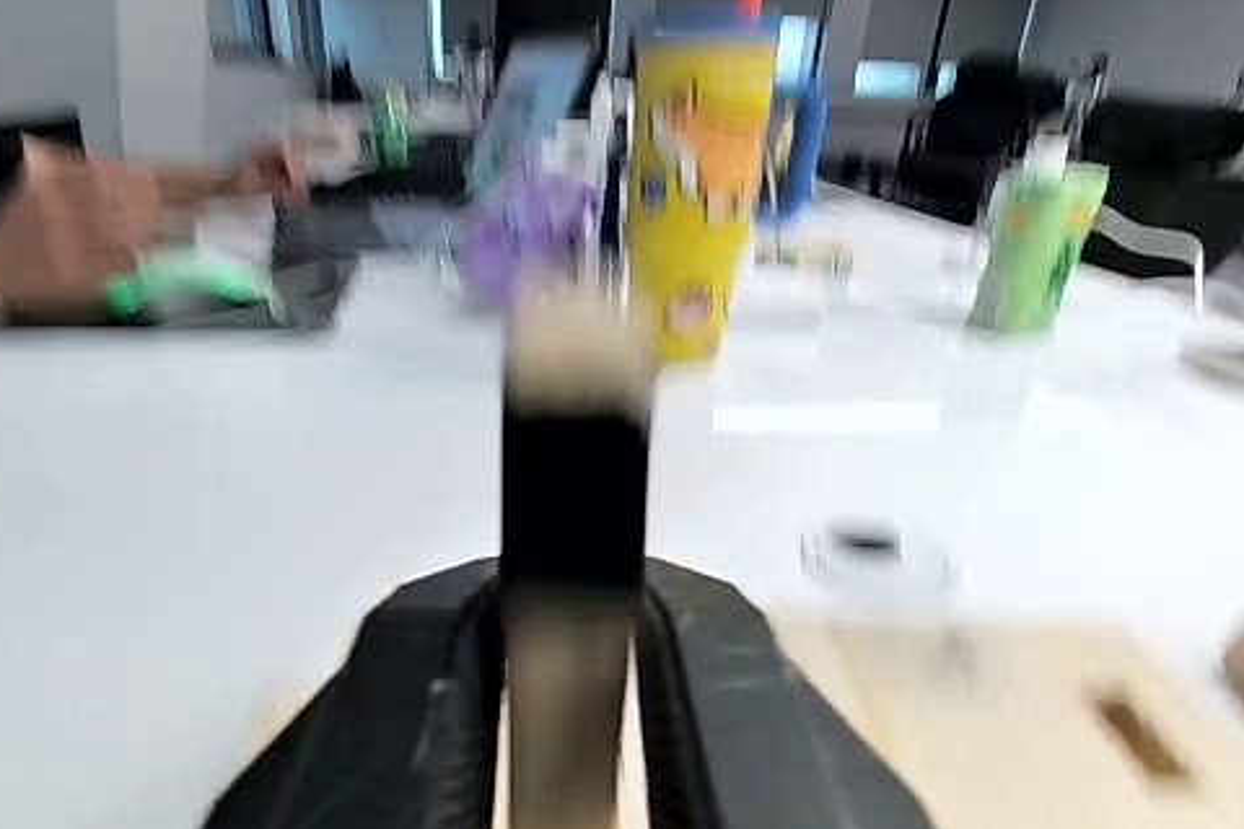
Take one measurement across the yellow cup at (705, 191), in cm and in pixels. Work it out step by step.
True span ≈ 7.1 cm
Edges: (632, 187), (759, 195)
Span in pixels = √((759 − 632)² + (195 − 187)²) = 127 px
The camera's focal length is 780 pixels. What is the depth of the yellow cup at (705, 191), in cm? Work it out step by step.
Distance from the camera = focal length × true span ÷ span in pixels = 780 × 7.1 ÷ 127 = 43.6 cm
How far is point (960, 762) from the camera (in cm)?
17.2
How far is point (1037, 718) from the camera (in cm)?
18.5
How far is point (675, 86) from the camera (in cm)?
40.9
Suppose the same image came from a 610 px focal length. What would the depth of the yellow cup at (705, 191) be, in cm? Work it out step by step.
Distance from the camera = focal length × true span ÷ span in pixels = 610 × 7.1 ÷ 127 = 34.1 cm
